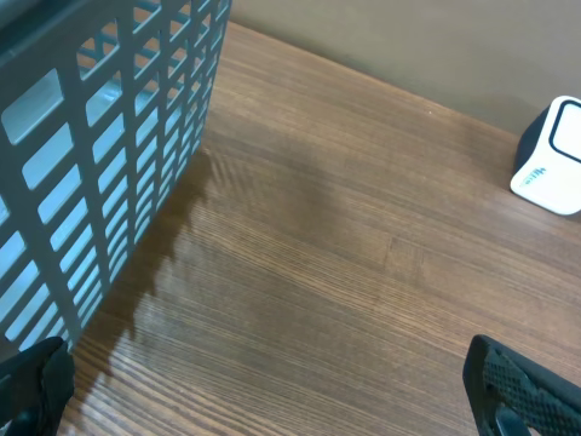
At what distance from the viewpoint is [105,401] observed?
27.7cm

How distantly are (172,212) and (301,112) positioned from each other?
232 millimetres

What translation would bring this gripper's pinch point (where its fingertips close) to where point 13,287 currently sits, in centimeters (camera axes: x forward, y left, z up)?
(5.1, 10.2, 0.7)

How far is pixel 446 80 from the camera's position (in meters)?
0.594

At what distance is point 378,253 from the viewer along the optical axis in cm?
41.4

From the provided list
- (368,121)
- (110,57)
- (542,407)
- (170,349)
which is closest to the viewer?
(542,407)

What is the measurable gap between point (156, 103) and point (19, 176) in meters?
0.106

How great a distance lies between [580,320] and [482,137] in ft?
0.895

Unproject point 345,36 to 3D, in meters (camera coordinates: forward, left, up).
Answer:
(0.592, -0.082, 0.271)

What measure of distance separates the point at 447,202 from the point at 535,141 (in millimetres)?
145

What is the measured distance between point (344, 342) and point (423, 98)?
16.36 inches

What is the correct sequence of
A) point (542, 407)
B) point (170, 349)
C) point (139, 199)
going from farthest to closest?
1. point (170, 349)
2. point (139, 199)
3. point (542, 407)

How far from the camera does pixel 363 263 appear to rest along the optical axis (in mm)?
402

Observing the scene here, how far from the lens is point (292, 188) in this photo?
0.437 m

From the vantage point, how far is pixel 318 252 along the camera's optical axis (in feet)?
1.303

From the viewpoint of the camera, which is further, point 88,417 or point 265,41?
point 265,41

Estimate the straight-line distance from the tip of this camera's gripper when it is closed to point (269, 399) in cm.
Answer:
23.7

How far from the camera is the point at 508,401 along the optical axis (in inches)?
3.17

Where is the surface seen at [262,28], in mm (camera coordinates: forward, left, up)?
(619, 46, 300)

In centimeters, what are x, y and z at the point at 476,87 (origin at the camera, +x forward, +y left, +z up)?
(58.8, -27.2, 19.1)

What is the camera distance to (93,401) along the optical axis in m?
0.275

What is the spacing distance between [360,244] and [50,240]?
0.311m

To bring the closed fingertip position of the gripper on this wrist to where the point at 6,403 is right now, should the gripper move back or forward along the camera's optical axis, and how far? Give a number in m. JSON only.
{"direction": "back", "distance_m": 0.025}

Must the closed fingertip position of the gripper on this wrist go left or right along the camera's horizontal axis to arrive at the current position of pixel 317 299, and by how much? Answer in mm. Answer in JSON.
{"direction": "right", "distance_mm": 31}

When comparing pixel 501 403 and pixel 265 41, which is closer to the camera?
pixel 501 403

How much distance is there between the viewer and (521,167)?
50.4 cm
